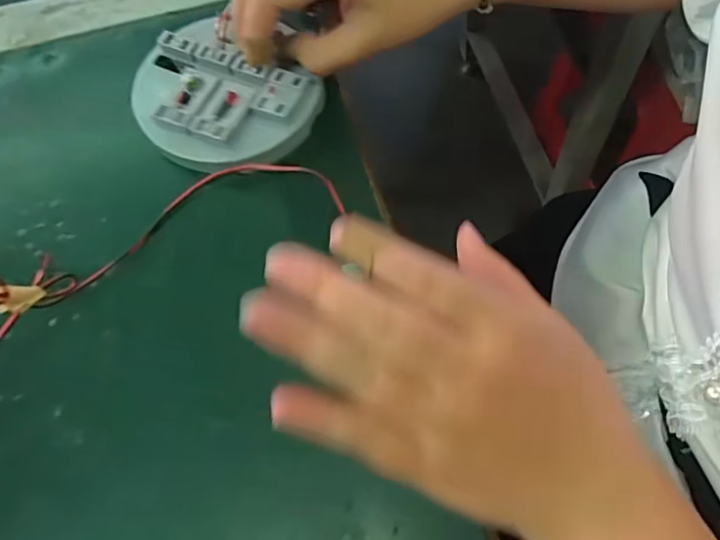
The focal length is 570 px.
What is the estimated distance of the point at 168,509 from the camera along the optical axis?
28.6 centimetres

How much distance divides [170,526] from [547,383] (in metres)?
0.178

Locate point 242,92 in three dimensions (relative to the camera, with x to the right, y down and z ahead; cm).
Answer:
(-6.4, -10.2, 32.9)

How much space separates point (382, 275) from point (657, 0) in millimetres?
281

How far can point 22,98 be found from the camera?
14.57 inches

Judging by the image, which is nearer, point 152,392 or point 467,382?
point 467,382

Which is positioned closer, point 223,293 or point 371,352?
point 371,352

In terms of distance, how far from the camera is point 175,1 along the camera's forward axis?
38.7 cm

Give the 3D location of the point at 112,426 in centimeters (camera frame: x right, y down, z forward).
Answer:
(-10.9, 6.8, 30.2)

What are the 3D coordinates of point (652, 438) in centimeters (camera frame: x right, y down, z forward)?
(16.6, 9.5, 30.8)

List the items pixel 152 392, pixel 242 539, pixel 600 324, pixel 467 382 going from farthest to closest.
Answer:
pixel 600 324 → pixel 152 392 → pixel 242 539 → pixel 467 382

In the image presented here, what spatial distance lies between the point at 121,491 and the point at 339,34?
9.52 inches

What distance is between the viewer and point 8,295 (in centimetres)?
29.3

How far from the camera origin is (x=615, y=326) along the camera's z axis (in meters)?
0.332

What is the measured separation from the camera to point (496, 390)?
20.7 centimetres

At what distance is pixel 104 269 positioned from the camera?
325 millimetres

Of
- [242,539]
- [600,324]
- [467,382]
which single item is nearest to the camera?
[467,382]

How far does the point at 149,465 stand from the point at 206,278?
0.088 meters

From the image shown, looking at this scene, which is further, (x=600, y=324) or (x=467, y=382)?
(x=600, y=324)

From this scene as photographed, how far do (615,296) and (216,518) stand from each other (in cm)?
24.1

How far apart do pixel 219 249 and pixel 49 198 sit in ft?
0.330

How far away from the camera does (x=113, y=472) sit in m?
0.294

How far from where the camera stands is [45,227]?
340 mm
